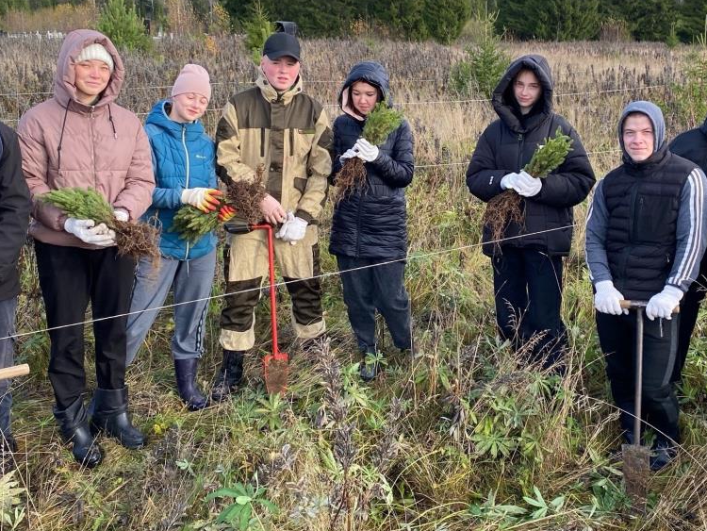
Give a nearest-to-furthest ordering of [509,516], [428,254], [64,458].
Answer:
[509,516] < [64,458] < [428,254]

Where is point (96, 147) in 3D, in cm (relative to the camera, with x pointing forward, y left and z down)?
(312, 113, -53)

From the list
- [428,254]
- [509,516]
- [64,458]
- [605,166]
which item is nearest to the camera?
[509,516]

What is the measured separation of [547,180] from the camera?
3.26m

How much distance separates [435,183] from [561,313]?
2463 mm

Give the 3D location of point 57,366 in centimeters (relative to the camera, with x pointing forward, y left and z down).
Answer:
(326, 132, 44)

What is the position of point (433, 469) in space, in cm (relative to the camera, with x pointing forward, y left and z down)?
(294, -35, 86)

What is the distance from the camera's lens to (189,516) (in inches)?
108

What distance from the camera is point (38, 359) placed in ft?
13.3

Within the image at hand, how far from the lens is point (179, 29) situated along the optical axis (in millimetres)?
18155

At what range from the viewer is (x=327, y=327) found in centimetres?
429

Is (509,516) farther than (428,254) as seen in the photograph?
No

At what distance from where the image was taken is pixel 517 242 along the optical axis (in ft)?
11.1

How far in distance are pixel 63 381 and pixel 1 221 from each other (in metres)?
0.81

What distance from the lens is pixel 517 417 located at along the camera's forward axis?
3011 millimetres

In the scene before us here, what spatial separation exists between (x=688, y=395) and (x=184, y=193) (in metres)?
2.73

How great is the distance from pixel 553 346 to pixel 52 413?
101 inches

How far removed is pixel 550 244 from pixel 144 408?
87.8 inches

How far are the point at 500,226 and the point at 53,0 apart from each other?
62.4 meters

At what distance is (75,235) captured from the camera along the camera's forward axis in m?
3.06

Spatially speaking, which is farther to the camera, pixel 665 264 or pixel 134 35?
pixel 134 35

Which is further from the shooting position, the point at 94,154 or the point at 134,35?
the point at 134,35

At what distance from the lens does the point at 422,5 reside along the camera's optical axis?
26.9 meters
